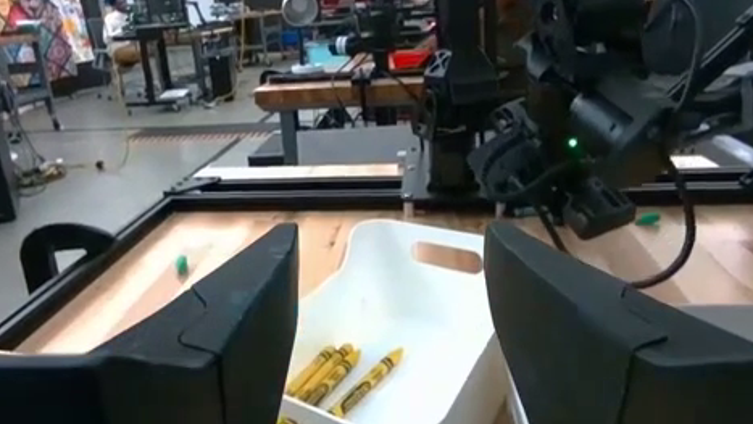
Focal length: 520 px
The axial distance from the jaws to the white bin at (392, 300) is 9.8 inches.
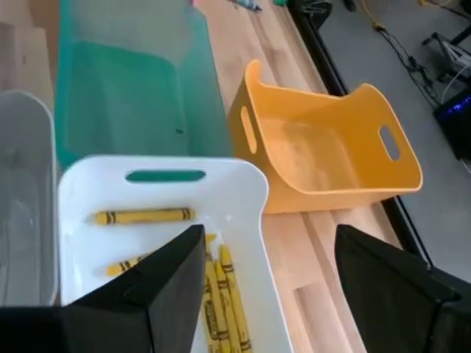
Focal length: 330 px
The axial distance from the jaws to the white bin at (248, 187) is 5.5 inches.
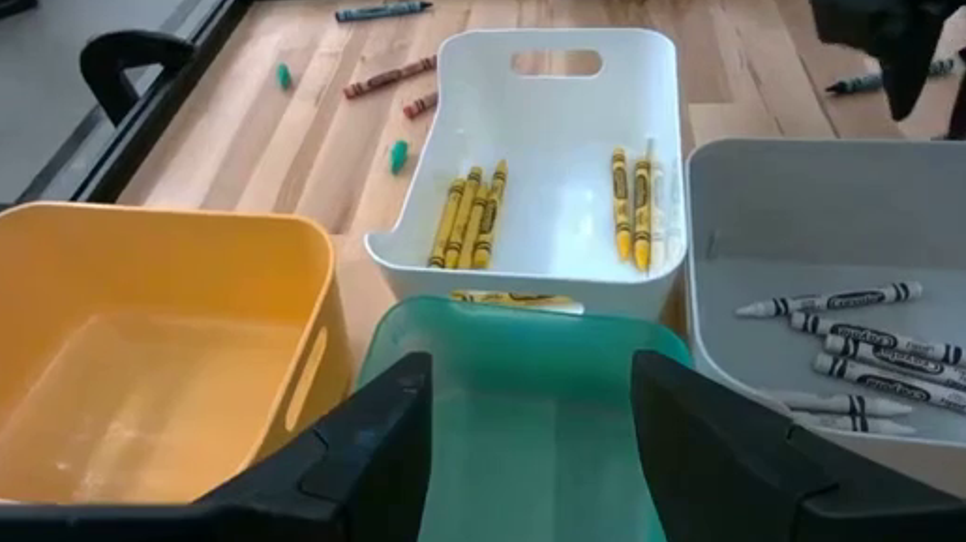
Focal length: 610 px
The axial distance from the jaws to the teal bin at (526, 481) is 5.1 inches.
